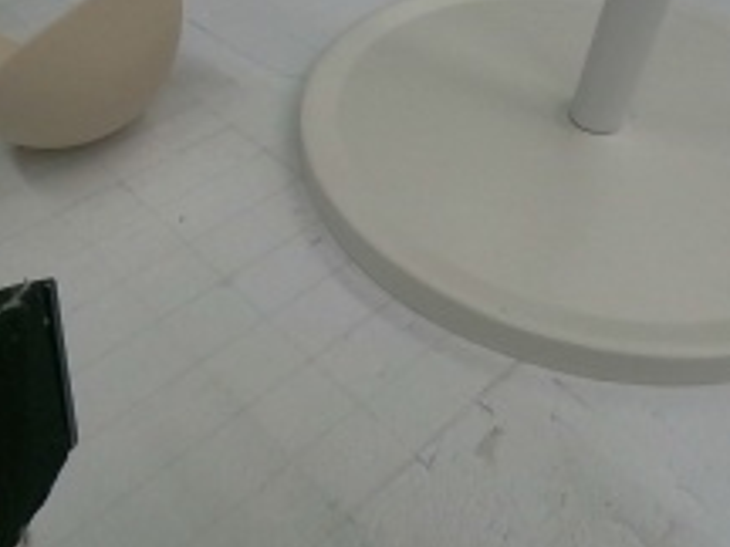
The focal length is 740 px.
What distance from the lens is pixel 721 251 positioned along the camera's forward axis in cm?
22.5

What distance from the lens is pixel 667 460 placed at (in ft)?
0.614

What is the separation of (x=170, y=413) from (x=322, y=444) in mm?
40

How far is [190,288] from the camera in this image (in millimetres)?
216

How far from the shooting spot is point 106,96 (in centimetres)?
23.0

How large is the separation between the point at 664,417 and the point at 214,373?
12.0cm

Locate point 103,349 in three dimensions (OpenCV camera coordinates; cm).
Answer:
(-7.3, 2.1, 20.0)

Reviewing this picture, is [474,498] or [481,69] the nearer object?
[474,498]

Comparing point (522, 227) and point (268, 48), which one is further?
point (268, 48)

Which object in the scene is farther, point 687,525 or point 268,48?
point 268,48

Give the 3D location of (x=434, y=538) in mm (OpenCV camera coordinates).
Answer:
(16, 61, 170)

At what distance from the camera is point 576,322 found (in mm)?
203

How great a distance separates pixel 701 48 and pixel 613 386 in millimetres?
172

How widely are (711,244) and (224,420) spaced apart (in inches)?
6.05

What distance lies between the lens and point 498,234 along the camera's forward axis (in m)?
0.224

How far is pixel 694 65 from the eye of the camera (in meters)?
0.294

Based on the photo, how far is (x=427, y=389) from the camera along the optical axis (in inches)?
7.77

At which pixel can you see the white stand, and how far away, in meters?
(613, 177), 0.246 meters
